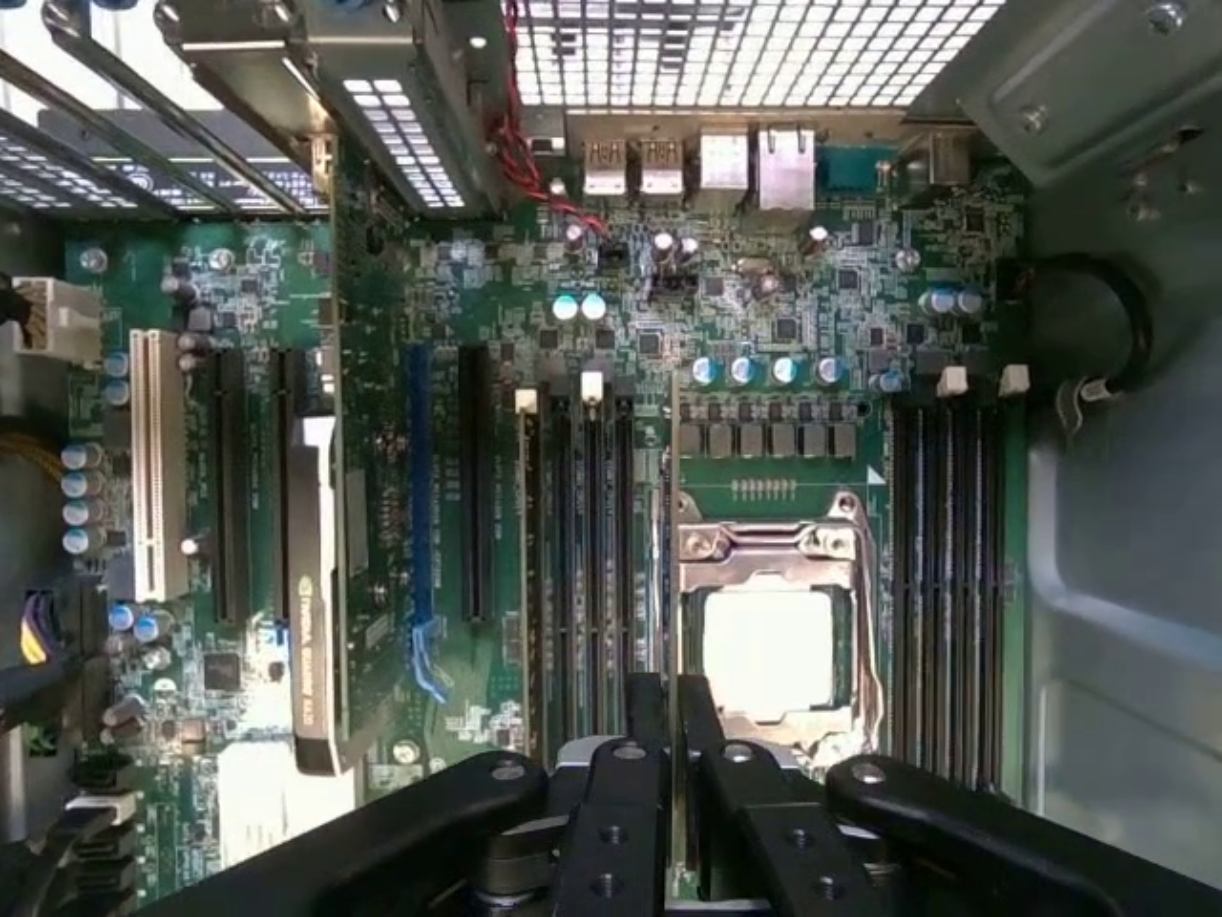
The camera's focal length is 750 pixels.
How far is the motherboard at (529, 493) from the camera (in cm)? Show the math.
Real size ≈ 31.5 cm
Opposite edges: (74, 541), (1024, 442)
Size in pixels = √((1024 - 74)² + (541 - 442)²) = 955 px
Distance = focal length × real size / size in pixels = 750 × 31.5 / 955 = 24.7 cm
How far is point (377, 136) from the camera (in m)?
0.180
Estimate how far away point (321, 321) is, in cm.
18.7
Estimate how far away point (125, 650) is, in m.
0.241
